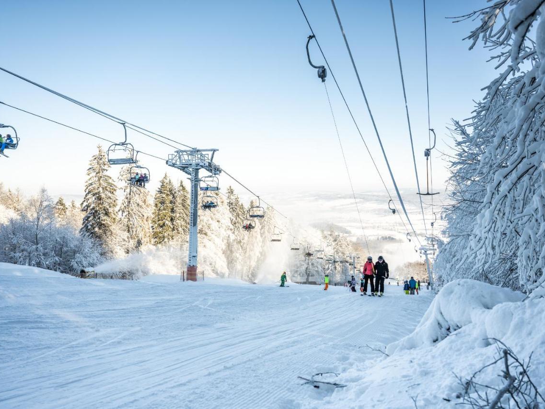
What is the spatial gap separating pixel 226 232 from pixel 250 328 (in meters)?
43.1

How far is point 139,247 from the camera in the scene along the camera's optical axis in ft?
135

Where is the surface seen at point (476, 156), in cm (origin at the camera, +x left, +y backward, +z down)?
(-584, -940, -137)

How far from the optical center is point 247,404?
11.2 ft

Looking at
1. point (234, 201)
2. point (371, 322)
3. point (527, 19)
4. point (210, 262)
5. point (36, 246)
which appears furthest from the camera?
point (234, 201)

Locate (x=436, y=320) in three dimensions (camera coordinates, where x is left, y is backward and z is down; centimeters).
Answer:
(-232, -466, 164)

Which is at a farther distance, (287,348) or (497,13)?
(287,348)

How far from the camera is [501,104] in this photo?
4.32 meters

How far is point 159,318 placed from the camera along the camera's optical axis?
7.83 metres

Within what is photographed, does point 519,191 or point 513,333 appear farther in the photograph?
point 519,191

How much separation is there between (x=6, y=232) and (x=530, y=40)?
48041 millimetres

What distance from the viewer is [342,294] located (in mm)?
16473

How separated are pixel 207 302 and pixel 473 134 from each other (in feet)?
28.0

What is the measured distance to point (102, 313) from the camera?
7777mm

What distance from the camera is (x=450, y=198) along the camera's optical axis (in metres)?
8.39

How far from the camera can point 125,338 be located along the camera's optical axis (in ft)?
20.0

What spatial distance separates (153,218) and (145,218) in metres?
4.59

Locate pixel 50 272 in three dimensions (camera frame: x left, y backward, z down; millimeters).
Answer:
(10342, -15712, 3168)

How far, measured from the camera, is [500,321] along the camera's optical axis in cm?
310

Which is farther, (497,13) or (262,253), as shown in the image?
(262,253)

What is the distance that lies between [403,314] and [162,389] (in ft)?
27.1

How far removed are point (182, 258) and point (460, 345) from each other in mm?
44530

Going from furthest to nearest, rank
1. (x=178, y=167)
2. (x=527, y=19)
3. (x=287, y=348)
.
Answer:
(x=178, y=167)
(x=287, y=348)
(x=527, y=19)
